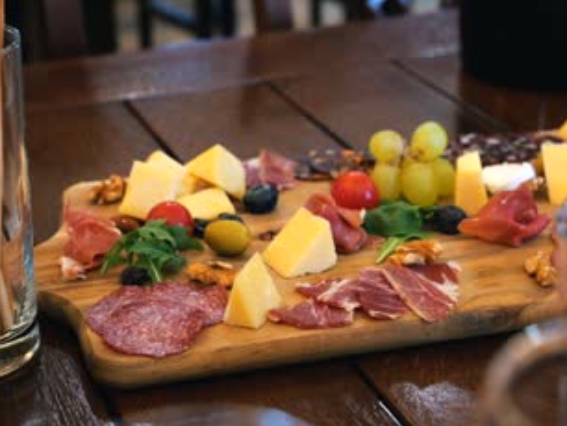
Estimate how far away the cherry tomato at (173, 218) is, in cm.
90.1
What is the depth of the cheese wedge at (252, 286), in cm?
77.8
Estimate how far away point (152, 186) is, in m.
0.93
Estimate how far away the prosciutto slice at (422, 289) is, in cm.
81.1
